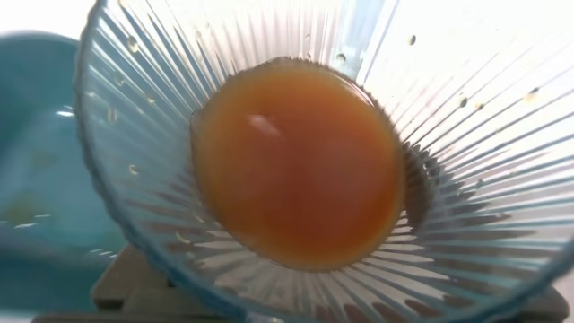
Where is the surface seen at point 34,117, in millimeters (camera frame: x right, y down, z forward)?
(-238, -45, 274)

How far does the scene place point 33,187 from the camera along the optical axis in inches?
10.71

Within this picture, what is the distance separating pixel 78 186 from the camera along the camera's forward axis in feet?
0.936

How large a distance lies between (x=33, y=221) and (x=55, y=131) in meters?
0.089

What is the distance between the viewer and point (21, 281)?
0.704ft

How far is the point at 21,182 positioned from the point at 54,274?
0.101m

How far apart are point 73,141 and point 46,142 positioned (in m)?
0.022

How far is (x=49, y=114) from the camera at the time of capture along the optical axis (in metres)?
0.284

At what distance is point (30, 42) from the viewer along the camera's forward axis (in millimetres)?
239

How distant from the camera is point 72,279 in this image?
0.769 feet

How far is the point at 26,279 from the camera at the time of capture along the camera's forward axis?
8.57 inches

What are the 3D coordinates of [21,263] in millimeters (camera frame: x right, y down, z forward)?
(-215, 80, 235)

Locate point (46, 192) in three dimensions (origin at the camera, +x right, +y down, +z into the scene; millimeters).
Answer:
(-228, 26, 275)

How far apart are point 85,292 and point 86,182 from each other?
0.375ft

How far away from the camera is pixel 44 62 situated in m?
0.252

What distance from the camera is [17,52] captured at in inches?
9.34
